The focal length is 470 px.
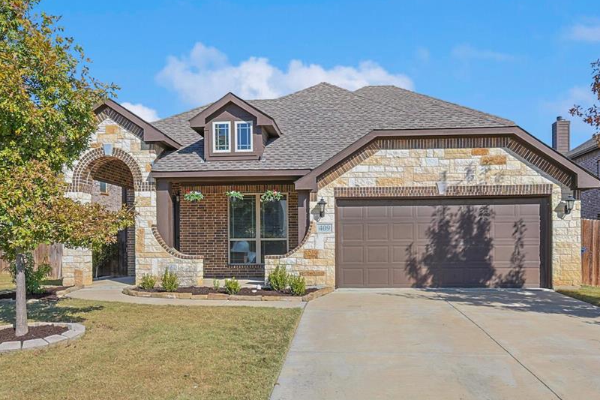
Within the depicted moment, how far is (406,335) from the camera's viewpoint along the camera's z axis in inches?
301

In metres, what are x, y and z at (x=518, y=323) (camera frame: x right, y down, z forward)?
(4.02, 2.26, 8.53)

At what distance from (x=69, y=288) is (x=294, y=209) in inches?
277

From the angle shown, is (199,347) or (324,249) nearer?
(199,347)

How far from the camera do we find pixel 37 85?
24.6 feet

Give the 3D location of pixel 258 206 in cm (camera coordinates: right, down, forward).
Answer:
(-138, 23, 1578)

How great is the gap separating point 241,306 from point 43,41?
20.3 feet

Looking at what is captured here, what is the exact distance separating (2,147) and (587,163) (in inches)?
1101

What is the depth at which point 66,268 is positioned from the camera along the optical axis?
46.5 feet

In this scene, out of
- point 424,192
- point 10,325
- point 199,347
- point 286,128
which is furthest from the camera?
point 286,128

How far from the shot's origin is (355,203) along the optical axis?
13361 mm

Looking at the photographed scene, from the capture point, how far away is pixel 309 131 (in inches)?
650

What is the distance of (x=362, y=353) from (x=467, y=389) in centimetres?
178

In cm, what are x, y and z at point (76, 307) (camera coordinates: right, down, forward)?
(-486, 233, 1030)

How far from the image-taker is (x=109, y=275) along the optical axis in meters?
17.3

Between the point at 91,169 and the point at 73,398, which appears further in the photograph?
the point at 91,169

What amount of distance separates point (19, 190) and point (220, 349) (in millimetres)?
3690

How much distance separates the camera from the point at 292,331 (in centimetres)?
794

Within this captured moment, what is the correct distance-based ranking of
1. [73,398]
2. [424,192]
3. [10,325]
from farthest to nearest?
[424,192] → [10,325] → [73,398]

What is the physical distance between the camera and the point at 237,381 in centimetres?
539

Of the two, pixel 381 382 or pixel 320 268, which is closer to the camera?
pixel 381 382

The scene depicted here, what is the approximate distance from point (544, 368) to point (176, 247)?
12244mm

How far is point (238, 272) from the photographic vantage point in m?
15.7
